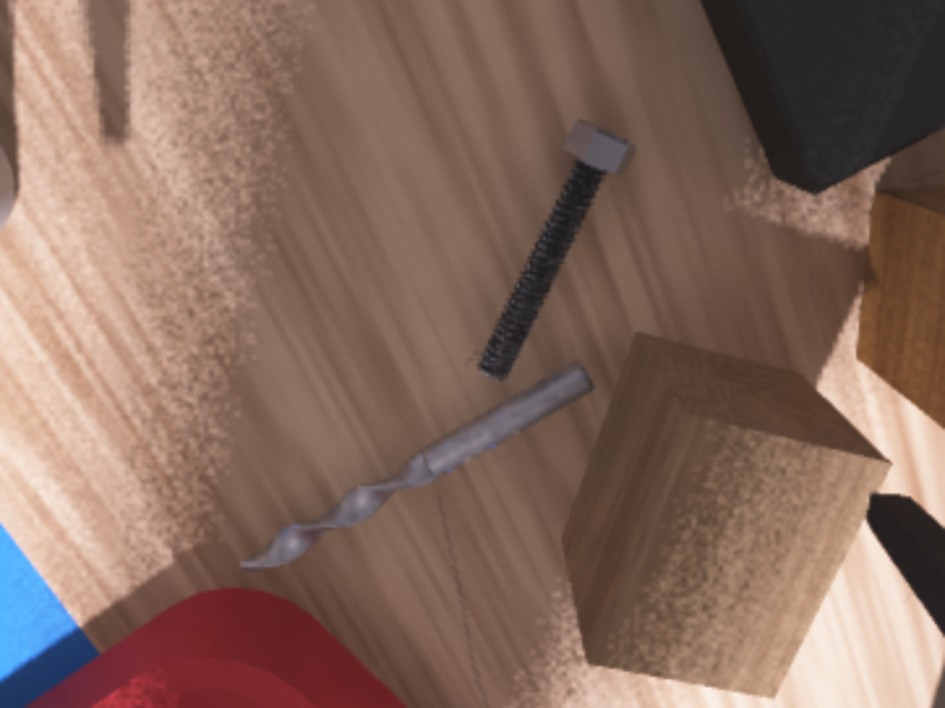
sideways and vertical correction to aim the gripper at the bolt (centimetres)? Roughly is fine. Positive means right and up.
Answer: [2, 2]
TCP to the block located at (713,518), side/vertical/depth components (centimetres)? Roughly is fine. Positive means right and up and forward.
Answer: [4, -2, 2]
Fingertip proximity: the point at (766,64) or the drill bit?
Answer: drill bit
